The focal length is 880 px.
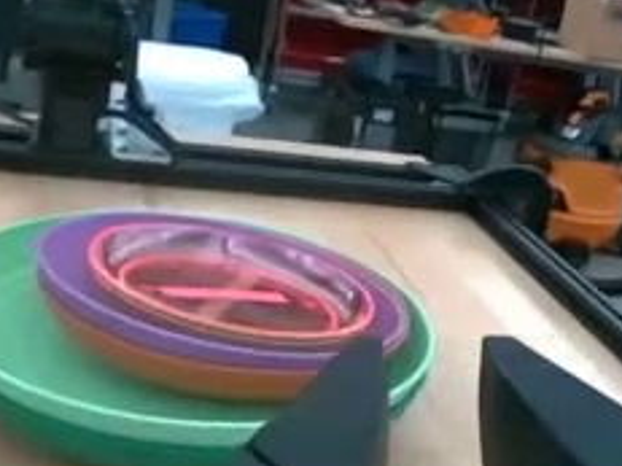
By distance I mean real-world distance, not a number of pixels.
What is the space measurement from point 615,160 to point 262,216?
3017mm

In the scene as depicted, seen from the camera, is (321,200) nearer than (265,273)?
No

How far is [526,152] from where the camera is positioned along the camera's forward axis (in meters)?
3.468

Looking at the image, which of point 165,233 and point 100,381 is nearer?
point 100,381

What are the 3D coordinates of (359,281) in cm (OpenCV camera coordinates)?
(2.8, 2.8, 50.1)

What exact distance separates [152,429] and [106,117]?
45.8 centimetres

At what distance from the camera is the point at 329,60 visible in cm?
393.1

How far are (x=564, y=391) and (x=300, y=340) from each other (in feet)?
1.054

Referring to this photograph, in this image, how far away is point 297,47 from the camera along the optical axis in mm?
3936

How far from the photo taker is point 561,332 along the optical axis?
1.957 feet

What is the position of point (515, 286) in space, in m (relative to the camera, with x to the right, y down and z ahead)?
(0.158, 0.041, 0.665)

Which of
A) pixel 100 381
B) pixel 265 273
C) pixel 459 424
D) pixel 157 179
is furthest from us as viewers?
pixel 157 179

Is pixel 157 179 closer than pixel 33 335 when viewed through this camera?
No

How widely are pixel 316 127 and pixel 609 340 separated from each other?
298.4 cm

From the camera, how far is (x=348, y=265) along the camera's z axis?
20.43 inches

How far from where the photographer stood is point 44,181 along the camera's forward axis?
70.7 cm

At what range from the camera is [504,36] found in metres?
3.593

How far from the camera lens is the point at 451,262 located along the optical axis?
2.273ft

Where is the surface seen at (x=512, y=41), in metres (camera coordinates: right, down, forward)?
(0.801, -0.756, 3.409)

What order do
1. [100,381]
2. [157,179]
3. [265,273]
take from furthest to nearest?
[157,179]
[265,273]
[100,381]

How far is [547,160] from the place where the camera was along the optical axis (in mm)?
3355

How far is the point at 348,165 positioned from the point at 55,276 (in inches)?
17.83
